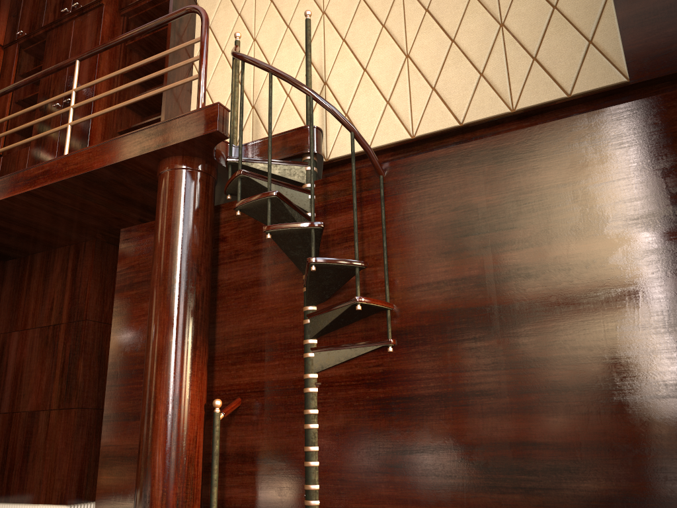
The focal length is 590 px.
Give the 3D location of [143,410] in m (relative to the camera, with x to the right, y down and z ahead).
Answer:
(-0.93, 0.75, 2.80)

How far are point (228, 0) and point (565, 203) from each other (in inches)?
135

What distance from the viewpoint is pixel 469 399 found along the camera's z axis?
8.11ft

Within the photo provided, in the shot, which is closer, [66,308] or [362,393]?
[362,393]

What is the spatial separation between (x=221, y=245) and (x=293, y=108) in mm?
1283

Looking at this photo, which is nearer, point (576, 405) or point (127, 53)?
point (576, 405)

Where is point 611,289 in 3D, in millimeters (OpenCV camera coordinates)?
(1084, 140, 2324)

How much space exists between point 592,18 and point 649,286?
1.75 m

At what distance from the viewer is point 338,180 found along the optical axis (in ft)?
10.1

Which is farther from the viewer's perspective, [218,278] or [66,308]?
[66,308]

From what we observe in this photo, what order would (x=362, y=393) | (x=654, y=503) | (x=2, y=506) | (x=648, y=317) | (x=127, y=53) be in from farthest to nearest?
(x=127, y=53) > (x=2, y=506) > (x=362, y=393) > (x=648, y=317) > (x=654, y=503)

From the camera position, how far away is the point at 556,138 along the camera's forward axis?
102 inches

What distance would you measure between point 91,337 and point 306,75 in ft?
7.88

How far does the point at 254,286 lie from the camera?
3.16 m

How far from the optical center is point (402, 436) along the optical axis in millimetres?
2563

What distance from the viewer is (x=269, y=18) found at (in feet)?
14.6

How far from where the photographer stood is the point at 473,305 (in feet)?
8.43

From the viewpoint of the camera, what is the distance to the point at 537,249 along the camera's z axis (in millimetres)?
2502

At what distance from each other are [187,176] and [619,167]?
82.1 inches

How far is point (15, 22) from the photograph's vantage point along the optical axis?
5.28 meters

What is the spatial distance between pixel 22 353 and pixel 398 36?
3.56 meters

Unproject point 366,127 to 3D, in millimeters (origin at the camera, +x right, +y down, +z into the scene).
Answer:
(181, -809, 3767)

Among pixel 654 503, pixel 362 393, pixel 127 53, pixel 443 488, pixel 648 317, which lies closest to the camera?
pixel 654 503
